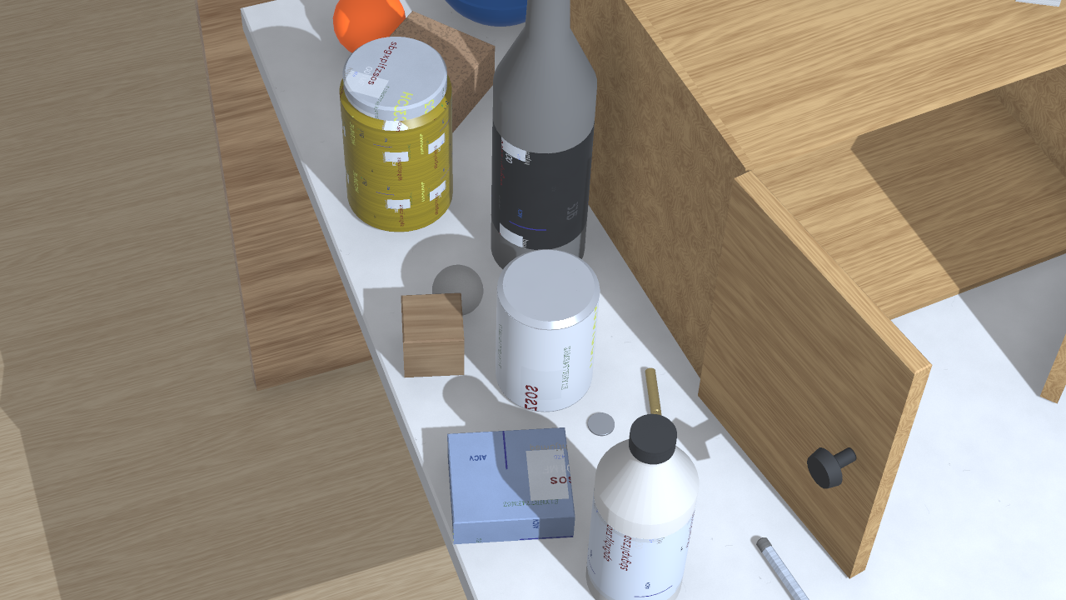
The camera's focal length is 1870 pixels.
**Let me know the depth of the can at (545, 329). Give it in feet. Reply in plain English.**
Looks like 4 ft.

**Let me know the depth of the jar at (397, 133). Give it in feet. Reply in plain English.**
Looks like 5 ft.

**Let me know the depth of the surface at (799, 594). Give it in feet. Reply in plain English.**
Looks like 4 ft.

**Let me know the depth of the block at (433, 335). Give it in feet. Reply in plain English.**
Looks like 5 ft.

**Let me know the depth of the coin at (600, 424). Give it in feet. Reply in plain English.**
Looks like 5 ft.

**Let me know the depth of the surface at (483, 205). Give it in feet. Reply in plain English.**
Looks like 5 ft.

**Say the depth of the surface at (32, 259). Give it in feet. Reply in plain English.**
Roughly 8 ft from the viewpoint.

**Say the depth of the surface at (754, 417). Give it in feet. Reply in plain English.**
It's about 4 ft away.

